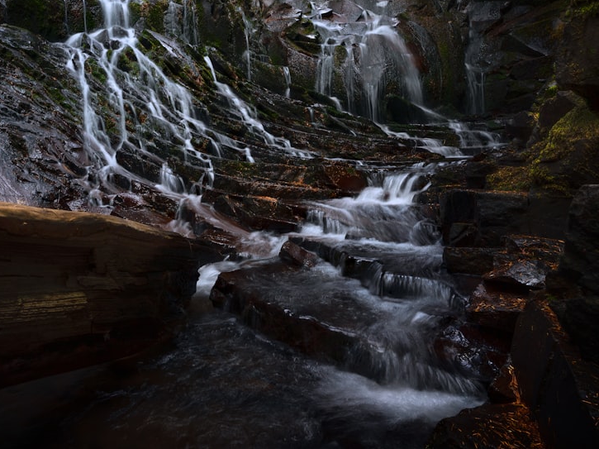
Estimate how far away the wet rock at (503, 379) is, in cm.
226.0
